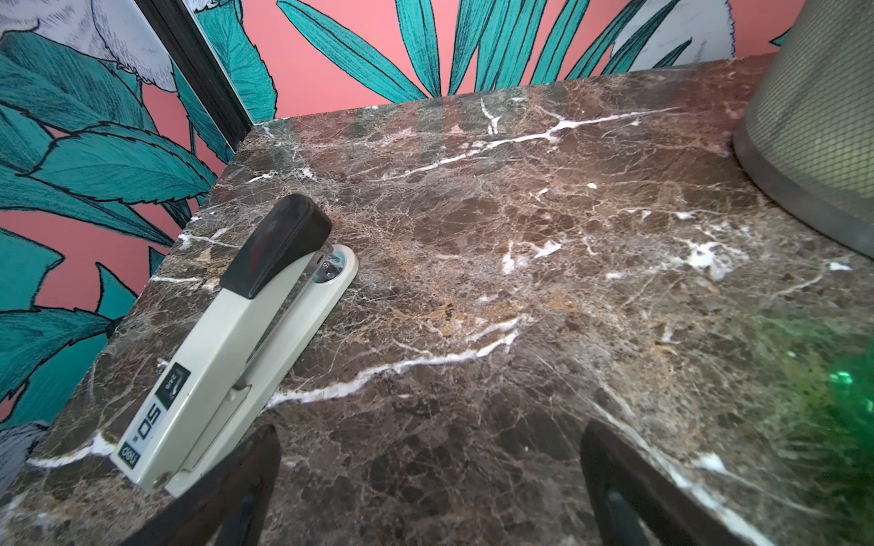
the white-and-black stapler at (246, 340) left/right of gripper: Left
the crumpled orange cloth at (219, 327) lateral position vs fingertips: No crumpled orange cloth in view
